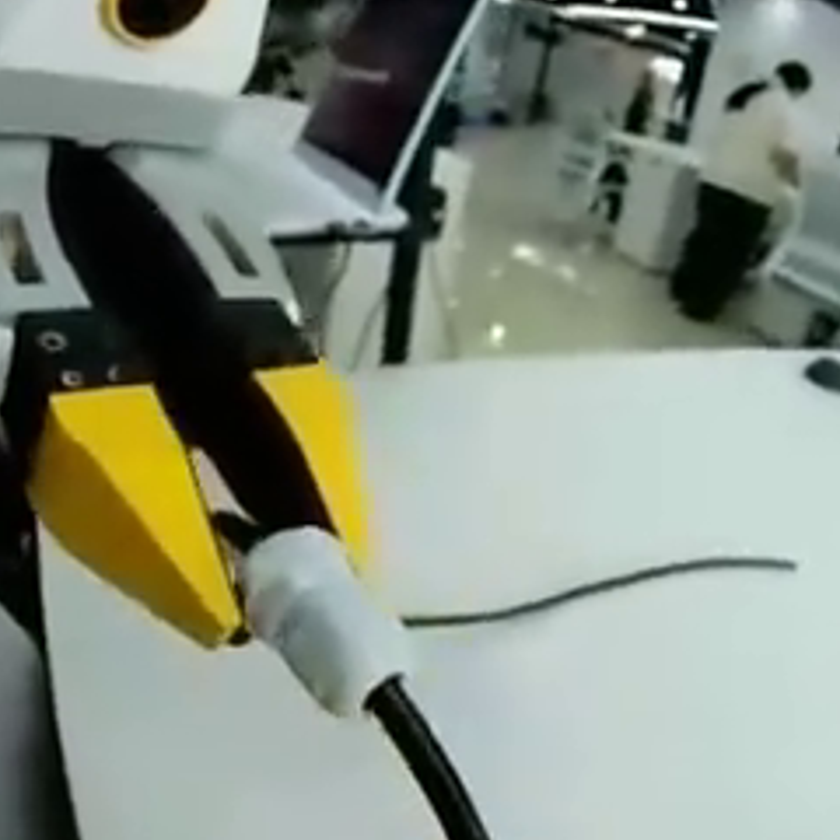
### To grasp the gland, what opening width is needed?
19 millimeters

### What distance is the gland from the camera at?
121 millimeters

